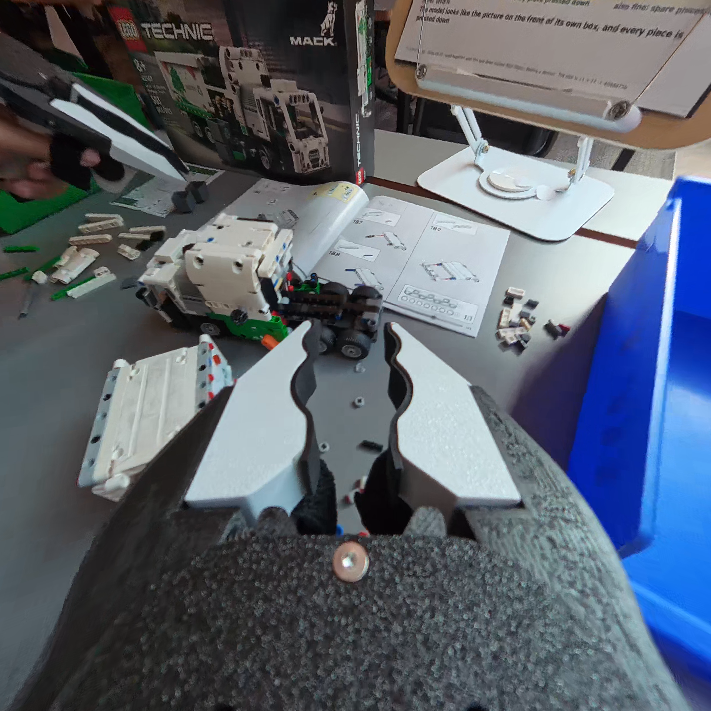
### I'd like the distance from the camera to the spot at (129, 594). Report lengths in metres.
Close to 0.049 metres.

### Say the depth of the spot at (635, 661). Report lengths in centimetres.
Somewhere near 4.2 centimetres.

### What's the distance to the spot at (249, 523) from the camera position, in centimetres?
6.4 centimetres or so.

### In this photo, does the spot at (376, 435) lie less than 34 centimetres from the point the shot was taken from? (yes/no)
Yes.

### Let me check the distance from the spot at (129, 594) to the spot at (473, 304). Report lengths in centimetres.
It's about 31.5 centimetres.

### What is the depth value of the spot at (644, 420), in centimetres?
Close to 13.6 centimetres.

